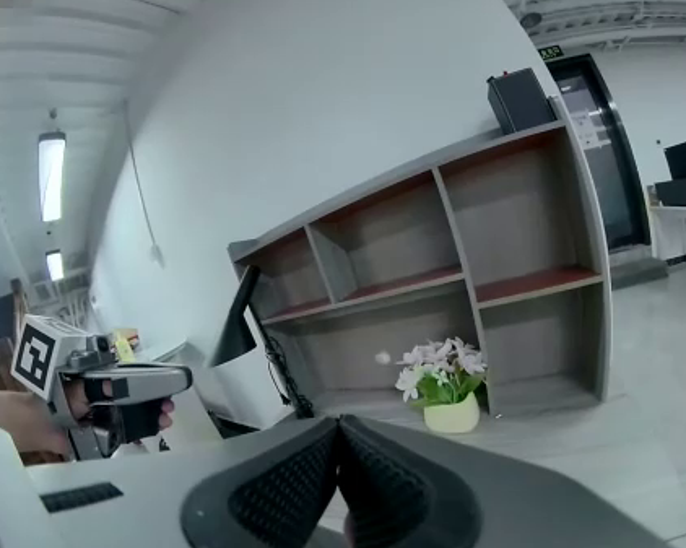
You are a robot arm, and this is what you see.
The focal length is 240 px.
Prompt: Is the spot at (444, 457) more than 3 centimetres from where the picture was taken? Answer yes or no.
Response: Yes

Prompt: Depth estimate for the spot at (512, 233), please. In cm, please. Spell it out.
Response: Forty-nine centimetres

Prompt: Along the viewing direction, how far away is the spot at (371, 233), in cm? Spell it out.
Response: Sixty-six centimetres

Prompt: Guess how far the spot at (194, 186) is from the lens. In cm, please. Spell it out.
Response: One hundred five centimetres

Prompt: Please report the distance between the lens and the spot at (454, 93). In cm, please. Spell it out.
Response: Forty-nine centimetres

